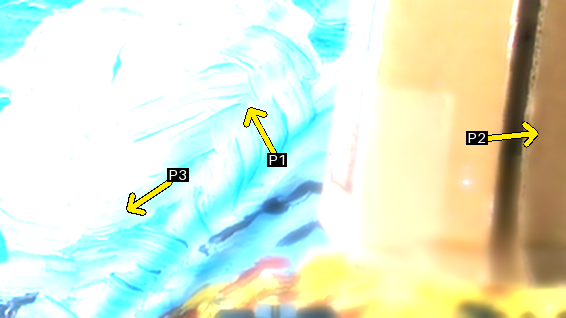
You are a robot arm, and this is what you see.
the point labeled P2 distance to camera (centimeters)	29.0
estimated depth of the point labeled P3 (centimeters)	44.3
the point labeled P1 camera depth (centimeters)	44.3
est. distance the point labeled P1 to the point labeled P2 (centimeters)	19.9
